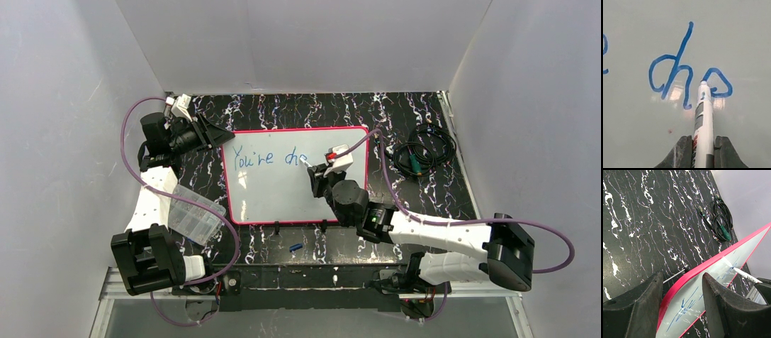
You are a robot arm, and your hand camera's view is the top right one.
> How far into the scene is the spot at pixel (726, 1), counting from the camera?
18.4 cm
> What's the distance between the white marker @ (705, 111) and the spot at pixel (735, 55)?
4.4 cm
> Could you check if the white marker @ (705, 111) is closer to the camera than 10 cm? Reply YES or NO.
NO
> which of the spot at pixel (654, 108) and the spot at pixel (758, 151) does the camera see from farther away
The spot at pixel (654, 108)
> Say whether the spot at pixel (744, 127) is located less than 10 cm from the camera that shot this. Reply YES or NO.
NO
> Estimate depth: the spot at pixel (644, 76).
22.7 cm
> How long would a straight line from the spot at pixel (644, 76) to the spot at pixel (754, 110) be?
8.2 cm
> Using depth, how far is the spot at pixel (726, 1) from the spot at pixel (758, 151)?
9.4 cm
